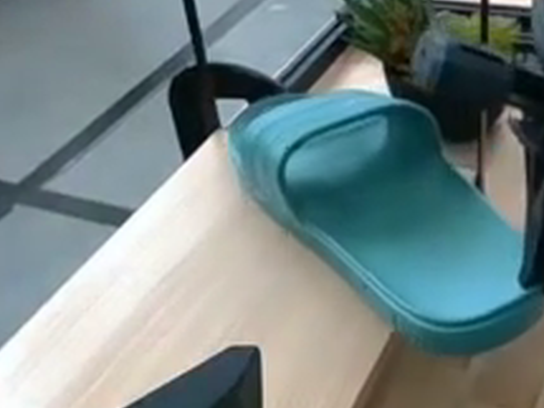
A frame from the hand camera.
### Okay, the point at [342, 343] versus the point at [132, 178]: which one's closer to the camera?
The point at [342, 343]

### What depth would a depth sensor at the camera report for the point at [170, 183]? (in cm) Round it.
Roughly 57 cm

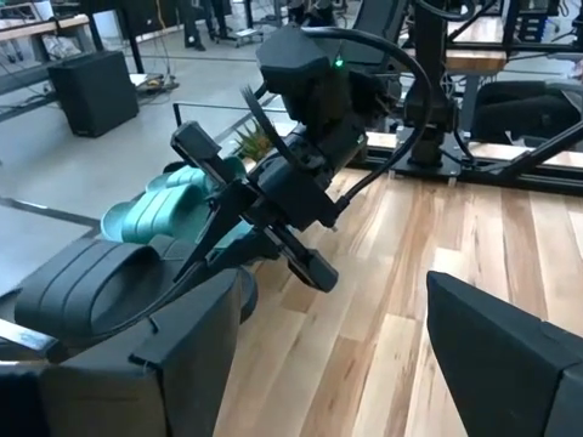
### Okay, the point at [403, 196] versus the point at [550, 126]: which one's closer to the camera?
The point at [403, 196]

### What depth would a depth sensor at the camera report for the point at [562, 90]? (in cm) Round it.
Roughly 179 cm

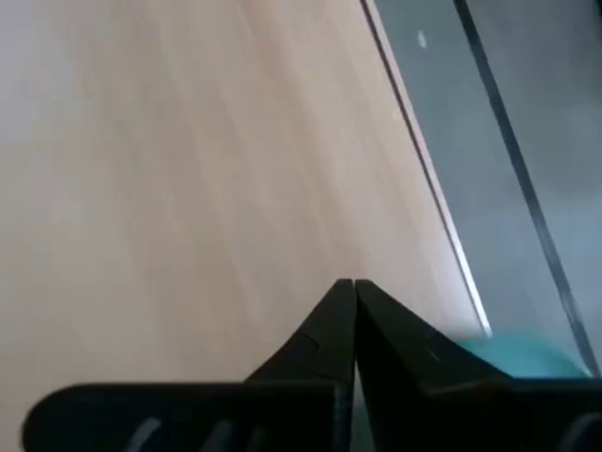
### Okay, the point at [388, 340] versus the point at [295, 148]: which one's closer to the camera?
The point at [388, 340]

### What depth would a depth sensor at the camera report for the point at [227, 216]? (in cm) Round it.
Roughly 16 cm

